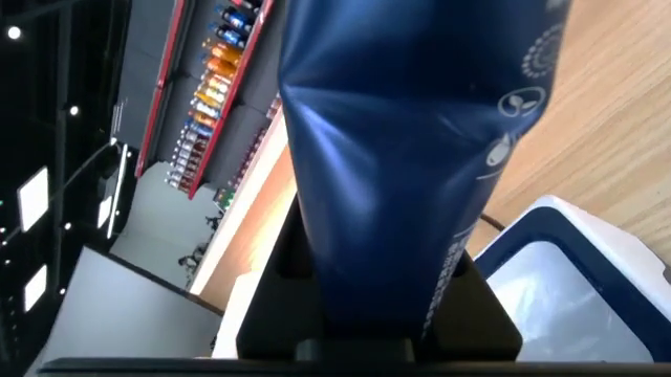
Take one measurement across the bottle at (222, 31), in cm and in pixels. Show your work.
Physical span: about 21.1 cm
Edges: (211, 24), (244, 46)
Span in the image = sqrt((244 - 211)^2 + (46 - 24)^2) = 40 px
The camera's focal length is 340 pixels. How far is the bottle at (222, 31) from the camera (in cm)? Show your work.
Distance = focal length * physical span / span in the image = 340 * 21.1 / 40 = 179.4 cm
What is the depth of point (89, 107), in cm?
347.1
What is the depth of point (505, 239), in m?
0.18
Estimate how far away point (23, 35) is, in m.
2.62
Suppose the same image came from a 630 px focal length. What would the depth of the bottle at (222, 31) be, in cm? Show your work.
Distance = focal length * physical span / span in the image = 630 * 21.1 / 40 = 332.3 cm
